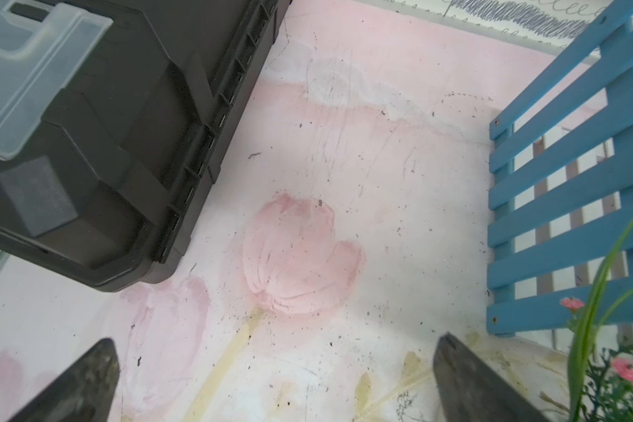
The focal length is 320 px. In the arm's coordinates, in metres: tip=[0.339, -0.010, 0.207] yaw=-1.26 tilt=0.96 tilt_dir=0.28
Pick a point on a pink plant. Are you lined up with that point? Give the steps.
Pink plant: at (626, 367)
Spot straight below the gripper: (267, 356)
Error right in the picture ≈ 0.141 m
Error up in the picture ≈ -0.004 m
Picture right, in the arm's axes = (cos(yaw), sin(yaw)) = (cos(-1.26), sin(-1.26)) = (0.306, -0.952)
Picture up, in the arm's axes = (-sin(yaw), cos(yaw)) = (0.952, 0.306)
Move = error right × picture right + error up × picture up = 0.141 × (0.306, -0.952) + (-0.004) × (0.952, 0.306) = (0.039, -0.135) m
New position = tip + move = (0.339, -0.010) + (0.039, -0.135) = (0.378, -0.145) m
Distance to move = √(0.039² + (-0.135)²) = 0.141 m
Lined up (within 0.02 m)? 0.141 ≥ 0.02, so no
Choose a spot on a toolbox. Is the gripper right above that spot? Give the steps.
Toolbox: at (48, 44)
Spot straight below the gripper: (267, 356)
Error right in the picture ≈ -0.109 m
Error up in the picture ≈ 0.124 m
Picture right, in the arm's axes = (cos(yaw), sin(yaw)) = (cos(-1.26), sin(-1.26)) = (0.306, -0.952)
Picture up, in the arm's axes = (-sin(yaw), cos(yaw)) = (0.952, 0.306)
Move = error right × picture right + error up × picture up = -0.109 × (0.306, -0.952) + 0.124 × (0.952, 0.306) = (0.085, 0.142) m
New position = tip + move = (0.339, -0.010) + (0.085, 0.142) = (0.424, 0.132) m
Distance to move = √(0.085² + 0.142²) = 0.165 m
Lined up (within 0.02 m)? 0.165 ≥ 0.02, so no
